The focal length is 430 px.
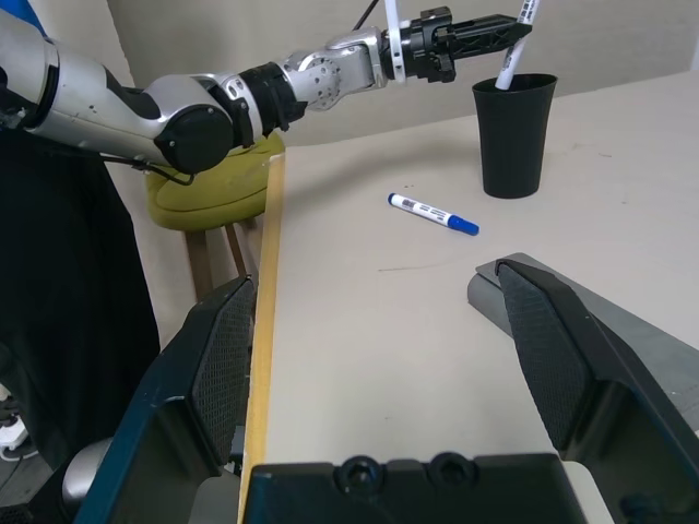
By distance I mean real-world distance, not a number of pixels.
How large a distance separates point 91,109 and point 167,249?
107.6cm

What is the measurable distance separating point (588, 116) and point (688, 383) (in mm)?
577

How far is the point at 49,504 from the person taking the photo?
342 millimetres

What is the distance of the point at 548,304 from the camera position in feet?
0.32

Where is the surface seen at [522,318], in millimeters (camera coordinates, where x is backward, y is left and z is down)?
(-112, -47, 15)

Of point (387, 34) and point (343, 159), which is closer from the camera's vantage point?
point (387, 34)

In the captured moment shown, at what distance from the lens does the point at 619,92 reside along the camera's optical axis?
2.451 feet

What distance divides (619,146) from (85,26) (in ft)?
3.09

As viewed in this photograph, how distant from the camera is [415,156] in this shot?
0.65 meters

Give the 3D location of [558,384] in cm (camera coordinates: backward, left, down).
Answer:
(-9.1, -4.6, 2.6)

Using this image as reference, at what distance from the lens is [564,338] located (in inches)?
3.53

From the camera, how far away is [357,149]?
73.0cm

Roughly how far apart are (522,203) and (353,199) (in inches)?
8.07

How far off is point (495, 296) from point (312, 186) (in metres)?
0.38

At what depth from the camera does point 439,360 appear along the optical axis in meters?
0.30

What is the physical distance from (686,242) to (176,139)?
1.460ft

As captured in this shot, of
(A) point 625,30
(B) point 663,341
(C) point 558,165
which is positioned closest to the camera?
(B) point 663,341

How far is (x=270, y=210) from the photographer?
1.893 feet

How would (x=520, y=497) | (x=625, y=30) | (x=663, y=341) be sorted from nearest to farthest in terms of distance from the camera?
(x=520, y=497) → (x=663, y=341) → (x=625, y=30)

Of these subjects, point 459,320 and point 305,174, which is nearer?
point 459,320

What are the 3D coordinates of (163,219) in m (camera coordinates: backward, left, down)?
(-0.925, 0.390, -0.092)

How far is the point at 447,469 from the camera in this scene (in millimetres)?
63

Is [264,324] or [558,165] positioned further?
[558,165]
